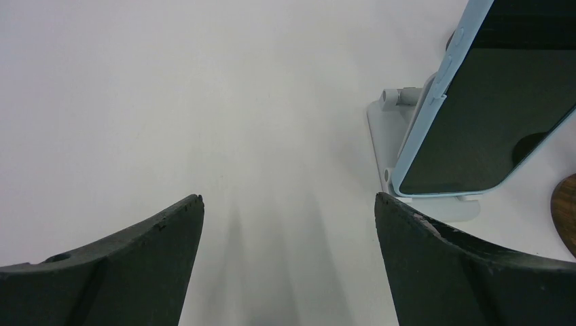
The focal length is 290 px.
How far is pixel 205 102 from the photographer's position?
265mm

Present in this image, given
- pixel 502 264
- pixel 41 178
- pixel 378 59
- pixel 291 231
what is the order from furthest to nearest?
pixel 378 59 → pixel 41 178 → pixel 291 231 → pixel 502 264

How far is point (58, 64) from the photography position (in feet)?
0.953

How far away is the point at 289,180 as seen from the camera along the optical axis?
225 millimetres

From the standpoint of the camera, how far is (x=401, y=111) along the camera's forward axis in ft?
0.796

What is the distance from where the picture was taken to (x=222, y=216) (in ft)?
0.691

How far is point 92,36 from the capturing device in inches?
12.31

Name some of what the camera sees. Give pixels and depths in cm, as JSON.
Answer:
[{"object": "light-blue phone", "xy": [485, 109], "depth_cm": 13.8}]

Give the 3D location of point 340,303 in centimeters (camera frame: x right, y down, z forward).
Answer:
(3.0, 8.7, 18.2)

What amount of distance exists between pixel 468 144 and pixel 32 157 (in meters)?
0.316

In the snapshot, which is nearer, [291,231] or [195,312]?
[195,312]

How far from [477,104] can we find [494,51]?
0.093 ft

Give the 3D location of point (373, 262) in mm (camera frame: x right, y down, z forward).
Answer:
(54, 66, 195)

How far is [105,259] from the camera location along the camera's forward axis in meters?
0.072

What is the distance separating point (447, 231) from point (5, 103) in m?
0.362

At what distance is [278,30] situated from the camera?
317mm

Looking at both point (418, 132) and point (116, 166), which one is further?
point (116, 166)

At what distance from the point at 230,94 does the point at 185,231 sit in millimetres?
176
